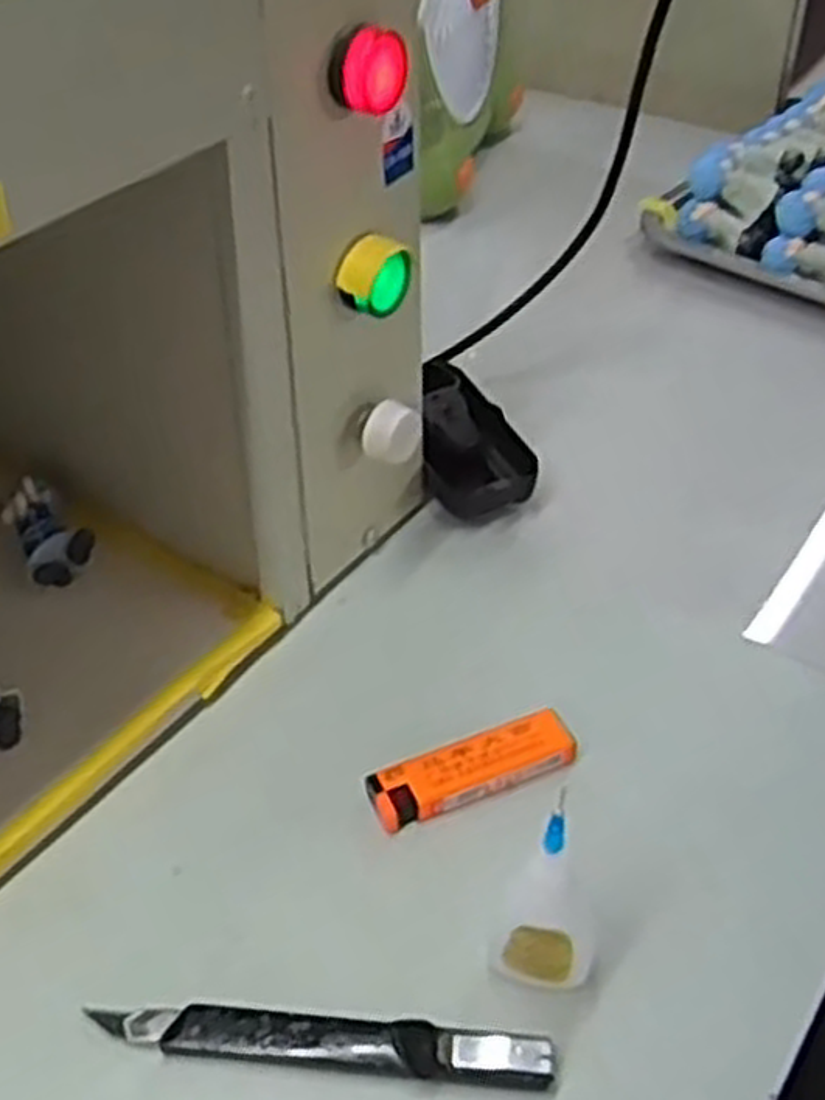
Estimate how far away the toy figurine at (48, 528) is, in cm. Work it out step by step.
Edge pixels: (7, 499), (78, 574)
True size parallel to the image plane ≈ 4.5 cm
Apparent size = √((78 − 7)² + (574 − 499)²) = 103 px
Focal length ≈ 1160 px
Distance = focal length × true size ÷ apparent size = 1160 × 4.5 ÷ 103 = 50.7 cm
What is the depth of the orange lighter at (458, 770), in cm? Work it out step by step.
Edge pixels: (373, 808), (573, 734)
True size parallel to the image plane ≈ 8.2 cm
Apparent size = √((573 − 373)² + (808 − 734)²) = 213 px
Distance = focal length × true size ÷ apparent size = 1160 × 8.2 ÷ 213 = 44.7 cm
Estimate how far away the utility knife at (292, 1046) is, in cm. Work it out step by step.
Edge pixels: (85, 1016), (559, 1064)
True size parallel to the image plane ≈ 14.9 cm
Apparent size = √((559 − 85)² + (1064 − 1016)²) = 476 px
Distance = focal length × true size ÷ apparent size = 1160 × 14.9 ÷ 476 = 36.3 cm
